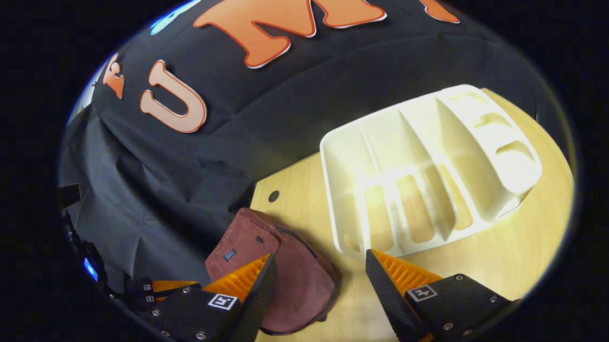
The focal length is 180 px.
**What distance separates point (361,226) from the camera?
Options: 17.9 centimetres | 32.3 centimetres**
32.3 centimetres

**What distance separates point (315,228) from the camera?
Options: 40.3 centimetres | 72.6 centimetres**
40.3 centimetres

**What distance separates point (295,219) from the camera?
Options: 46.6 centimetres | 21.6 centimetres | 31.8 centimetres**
46.6 centimetres

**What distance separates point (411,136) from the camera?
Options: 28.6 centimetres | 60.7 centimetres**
28.6 centimetres

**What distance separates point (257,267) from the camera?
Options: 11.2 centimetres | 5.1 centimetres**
11.2 centimetres

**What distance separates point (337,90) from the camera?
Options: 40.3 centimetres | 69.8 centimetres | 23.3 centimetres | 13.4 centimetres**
40.3 centimetres

